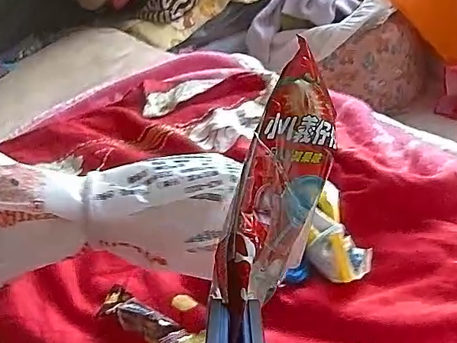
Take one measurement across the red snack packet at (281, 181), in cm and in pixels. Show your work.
Actual span ≈ 2.3 cm
Opposite edges: (244, 167), (318, 196)
Span in the image = √((318 − 244)² + (196 − 167)²) = 79 px
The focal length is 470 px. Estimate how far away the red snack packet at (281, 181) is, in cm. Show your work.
Distance from the camera = focal length × actual span ÷ span in the image = 470 × 2.3 ÷ 79 = 13.7 cm
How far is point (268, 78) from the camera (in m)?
0.629
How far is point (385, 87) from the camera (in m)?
1.457
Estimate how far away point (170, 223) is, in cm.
17.3
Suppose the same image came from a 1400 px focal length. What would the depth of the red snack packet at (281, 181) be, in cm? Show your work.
Distance from the camera = focal length × actual span ÷ span in the image = 1400 × 2.3 ÷ 79 = 40.8 cm
